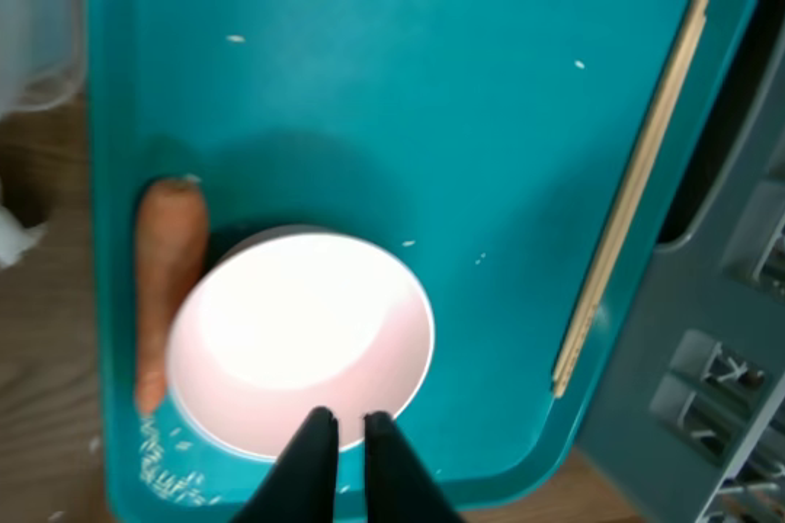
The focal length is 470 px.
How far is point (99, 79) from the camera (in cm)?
18.3
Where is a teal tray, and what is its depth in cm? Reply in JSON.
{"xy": [400, 122], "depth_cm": 22.8}
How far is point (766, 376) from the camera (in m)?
0.229
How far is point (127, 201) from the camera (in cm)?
20.8
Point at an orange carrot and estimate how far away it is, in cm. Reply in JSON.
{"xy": [173, 211], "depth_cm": 19.3}
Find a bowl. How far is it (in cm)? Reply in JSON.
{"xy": [303, 333], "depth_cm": 24.7}
